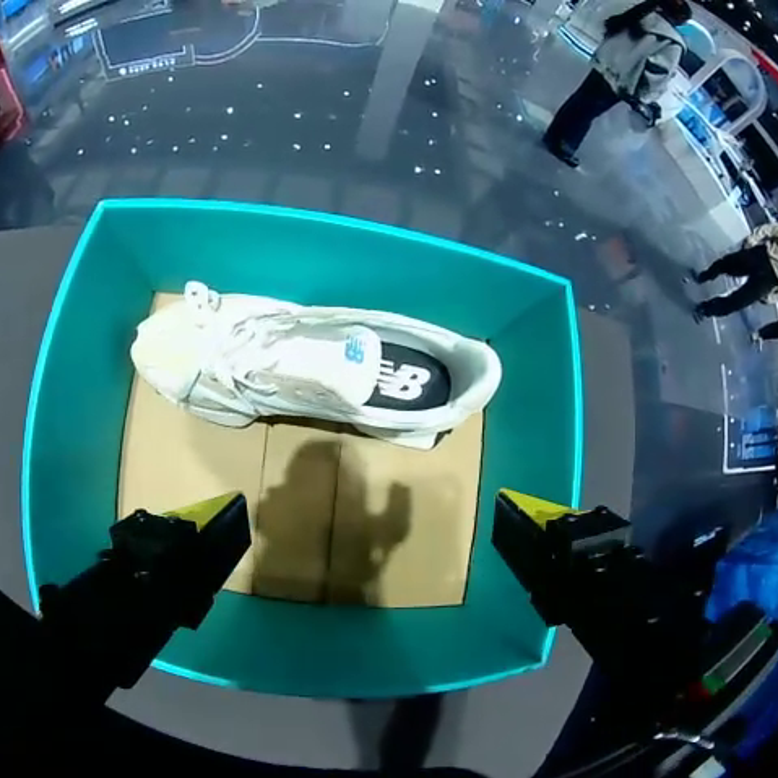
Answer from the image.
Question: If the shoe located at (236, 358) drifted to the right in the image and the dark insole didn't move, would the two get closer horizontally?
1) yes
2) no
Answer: 1

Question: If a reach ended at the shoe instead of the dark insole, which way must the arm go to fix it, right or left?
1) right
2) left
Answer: 1

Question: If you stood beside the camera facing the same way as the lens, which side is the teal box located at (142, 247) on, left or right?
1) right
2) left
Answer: 2

